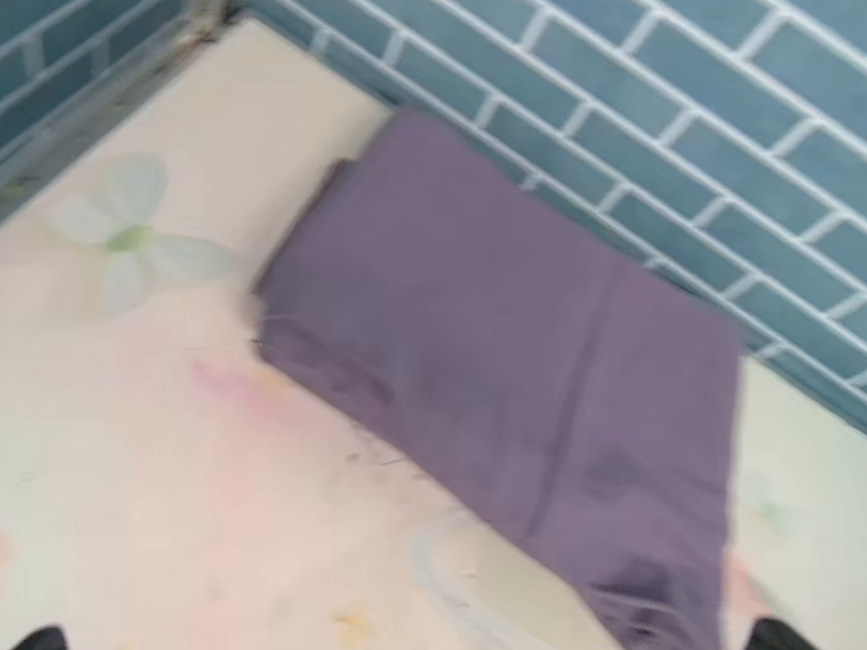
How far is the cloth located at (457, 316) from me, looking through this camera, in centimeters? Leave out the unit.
43.4
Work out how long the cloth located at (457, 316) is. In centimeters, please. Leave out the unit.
33.2
